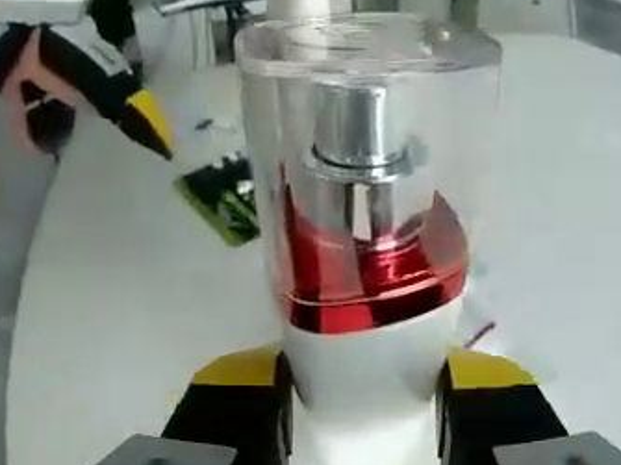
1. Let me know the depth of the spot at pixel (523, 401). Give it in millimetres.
77 millimetres
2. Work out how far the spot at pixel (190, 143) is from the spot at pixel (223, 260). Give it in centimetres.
19.3 centimetres
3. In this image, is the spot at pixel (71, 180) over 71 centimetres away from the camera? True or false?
False
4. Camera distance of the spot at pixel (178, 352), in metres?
0.205 metres
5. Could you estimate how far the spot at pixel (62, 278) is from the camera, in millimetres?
251 millimetres
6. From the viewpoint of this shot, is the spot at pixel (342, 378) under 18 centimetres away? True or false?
True
